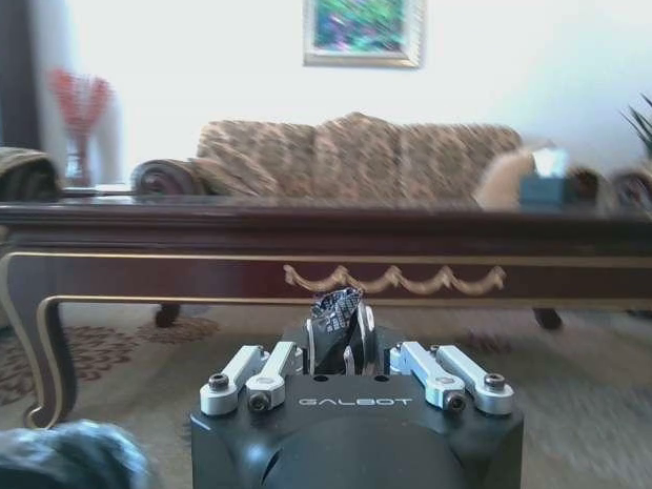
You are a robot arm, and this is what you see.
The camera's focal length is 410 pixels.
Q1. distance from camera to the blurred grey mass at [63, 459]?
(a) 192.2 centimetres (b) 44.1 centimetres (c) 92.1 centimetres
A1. (b) 44.1 centimetres

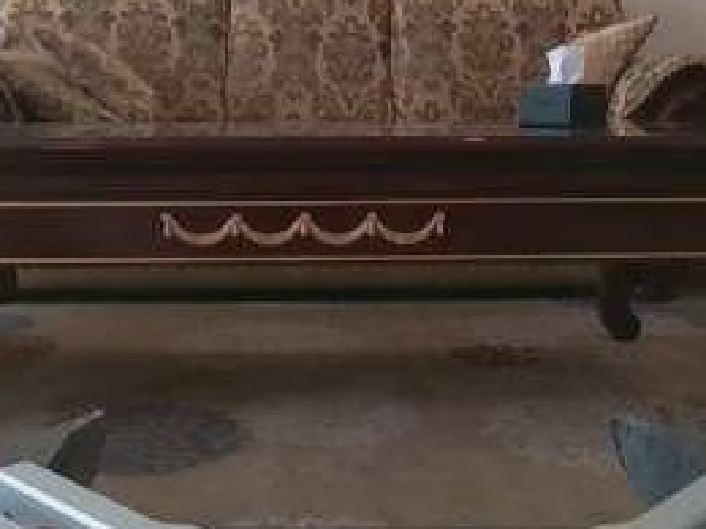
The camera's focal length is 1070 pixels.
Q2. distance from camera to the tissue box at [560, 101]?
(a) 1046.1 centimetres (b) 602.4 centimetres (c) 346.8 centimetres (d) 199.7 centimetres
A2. (d) 199.7 centimetres

